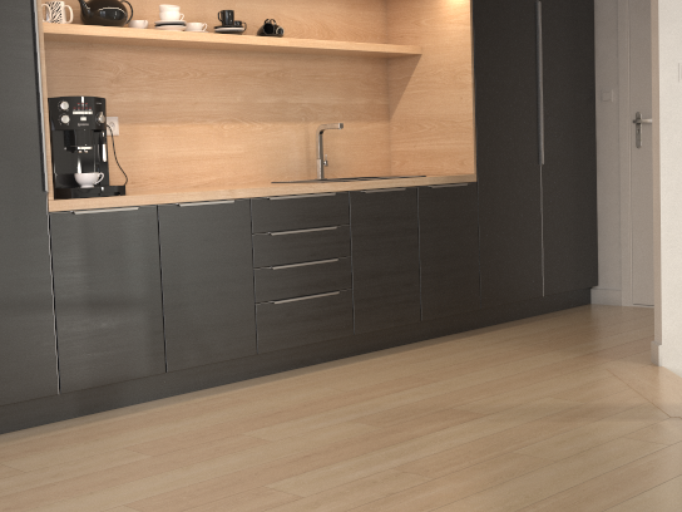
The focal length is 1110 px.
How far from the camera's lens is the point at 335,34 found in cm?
602

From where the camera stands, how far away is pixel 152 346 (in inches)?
177

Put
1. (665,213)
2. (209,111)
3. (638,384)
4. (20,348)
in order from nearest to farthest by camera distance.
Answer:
(20,348) < (638,384) < (665,213) < (209,111)

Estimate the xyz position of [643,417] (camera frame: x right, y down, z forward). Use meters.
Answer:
(1.08, 0.58, 4.00)

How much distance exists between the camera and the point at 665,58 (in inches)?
188

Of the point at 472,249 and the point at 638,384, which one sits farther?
the point at 472,249

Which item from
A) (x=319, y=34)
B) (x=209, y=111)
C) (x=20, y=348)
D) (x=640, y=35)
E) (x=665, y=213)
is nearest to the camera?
(x=20, y=348)

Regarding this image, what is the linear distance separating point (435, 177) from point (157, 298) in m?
1.85

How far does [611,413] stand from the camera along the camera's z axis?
4.07 metres

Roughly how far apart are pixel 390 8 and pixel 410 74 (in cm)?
40

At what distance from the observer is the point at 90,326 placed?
427 centimetres

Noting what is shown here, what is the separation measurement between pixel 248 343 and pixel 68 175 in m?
1.10

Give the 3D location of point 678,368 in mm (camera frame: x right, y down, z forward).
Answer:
(1479, 492, 4903)

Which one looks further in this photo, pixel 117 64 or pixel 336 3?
pixel 336 3

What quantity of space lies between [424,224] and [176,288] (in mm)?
1603

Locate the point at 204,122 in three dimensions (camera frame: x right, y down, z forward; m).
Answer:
(-0.66, -0.65, 5.40)

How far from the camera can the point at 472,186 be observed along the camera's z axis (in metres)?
5.96

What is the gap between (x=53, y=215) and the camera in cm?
414

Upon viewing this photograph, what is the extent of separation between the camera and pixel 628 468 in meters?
3.37

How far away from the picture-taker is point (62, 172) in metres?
4.32

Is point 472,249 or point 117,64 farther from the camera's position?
point 472,249

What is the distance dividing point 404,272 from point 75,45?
193 centimetres

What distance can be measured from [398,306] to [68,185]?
1.90m
